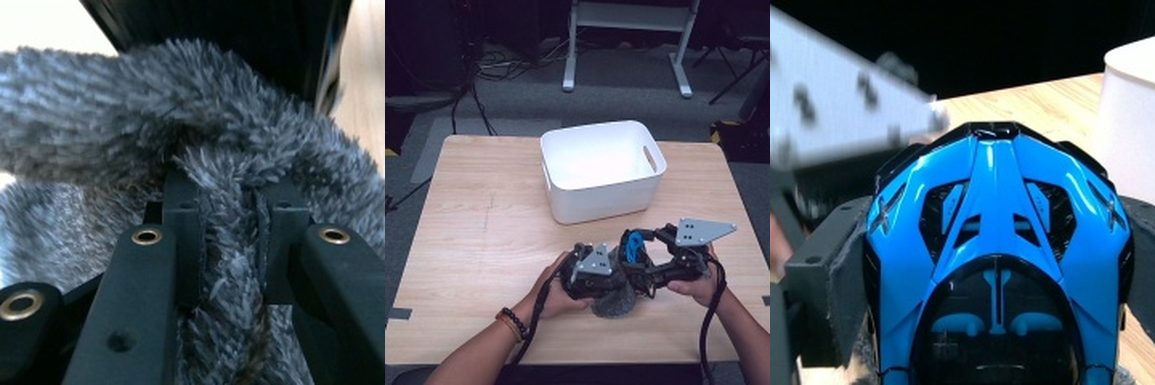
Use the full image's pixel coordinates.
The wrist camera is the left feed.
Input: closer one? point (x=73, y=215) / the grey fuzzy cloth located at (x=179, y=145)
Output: the grey fuzzy cloth located at (x=179, y=145)
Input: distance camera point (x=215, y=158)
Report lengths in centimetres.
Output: 9.5cm
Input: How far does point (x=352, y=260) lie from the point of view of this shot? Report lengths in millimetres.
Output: 67mm
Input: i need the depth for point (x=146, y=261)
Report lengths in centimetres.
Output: 6.8cm
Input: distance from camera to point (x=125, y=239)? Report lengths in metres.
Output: 0.075m
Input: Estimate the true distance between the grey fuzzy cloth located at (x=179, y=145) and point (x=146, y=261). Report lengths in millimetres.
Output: 42mm
